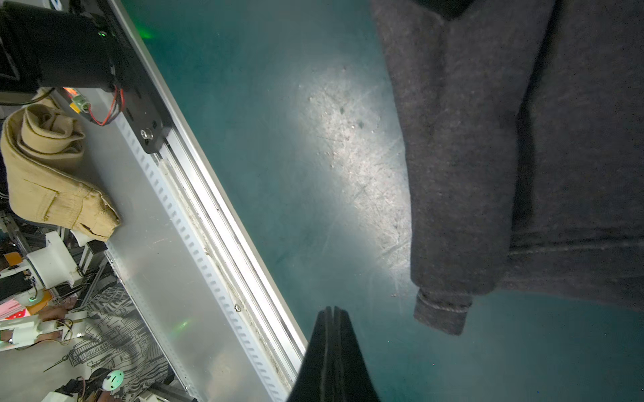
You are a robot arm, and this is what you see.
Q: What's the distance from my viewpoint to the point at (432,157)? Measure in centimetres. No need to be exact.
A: 11 cm.
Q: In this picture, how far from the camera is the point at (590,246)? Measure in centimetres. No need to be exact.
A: 10 cm.
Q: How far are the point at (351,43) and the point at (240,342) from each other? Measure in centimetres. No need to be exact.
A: 36 cm.
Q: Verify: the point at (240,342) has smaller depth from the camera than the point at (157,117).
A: No.
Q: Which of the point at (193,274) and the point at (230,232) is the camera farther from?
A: The point at (193,274).
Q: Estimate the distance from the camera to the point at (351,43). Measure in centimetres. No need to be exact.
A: 13 cm.
